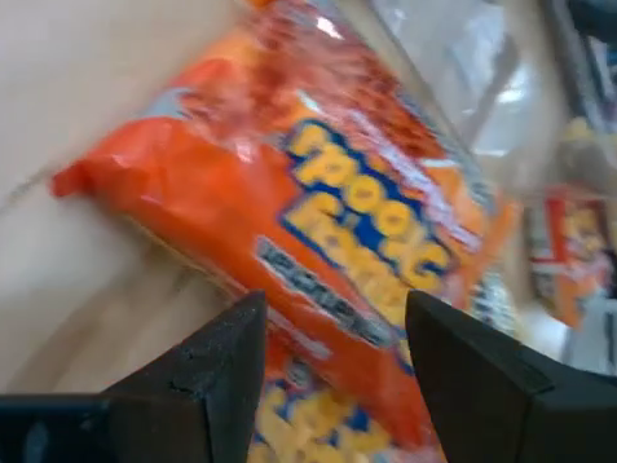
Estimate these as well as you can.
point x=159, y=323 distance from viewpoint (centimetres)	14
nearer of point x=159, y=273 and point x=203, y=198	point x=203, y=198
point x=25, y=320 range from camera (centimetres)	11
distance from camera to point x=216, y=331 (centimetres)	8
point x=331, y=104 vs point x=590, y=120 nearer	point x=331, y=104
